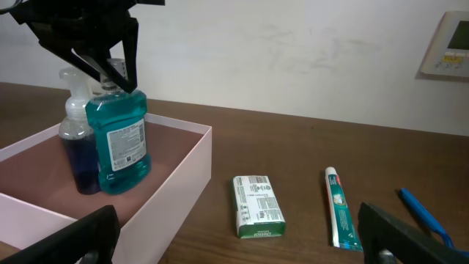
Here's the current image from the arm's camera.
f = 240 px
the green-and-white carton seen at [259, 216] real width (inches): 2.1
